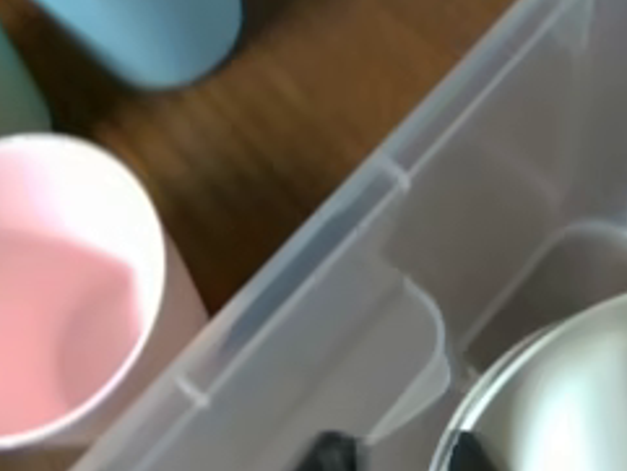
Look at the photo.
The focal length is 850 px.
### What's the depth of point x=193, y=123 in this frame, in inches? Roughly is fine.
12in

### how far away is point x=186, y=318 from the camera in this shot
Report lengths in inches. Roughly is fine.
9in

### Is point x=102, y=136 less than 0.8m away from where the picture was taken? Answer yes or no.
Yes

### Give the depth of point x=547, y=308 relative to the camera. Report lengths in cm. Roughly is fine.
27cm

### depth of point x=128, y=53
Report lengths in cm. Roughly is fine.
29cm

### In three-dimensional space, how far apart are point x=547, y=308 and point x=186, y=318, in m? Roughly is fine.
0.11m

